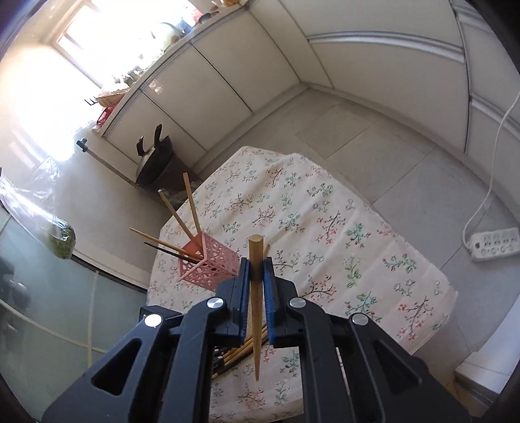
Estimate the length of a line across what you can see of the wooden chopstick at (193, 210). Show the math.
True span ≈ 11.2 cm
Edges: (184, 172), (199, 234)
Span in pixels = √((199 − 184)² + (234 − 172)²) = 64 px
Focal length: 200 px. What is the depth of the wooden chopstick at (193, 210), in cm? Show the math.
Distance = focal length × true span ÷ span in pixels = 200 × 11.2 ÷ 64 = 35.0 cm
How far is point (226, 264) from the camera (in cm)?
35.0
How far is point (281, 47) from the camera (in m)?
0.881
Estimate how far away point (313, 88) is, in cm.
109.4
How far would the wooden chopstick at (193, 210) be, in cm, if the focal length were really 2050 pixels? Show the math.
Distance = focal length × true span ÷ span in pixels = 2050 × 11.2 ÷ 64 = 358.8 cm
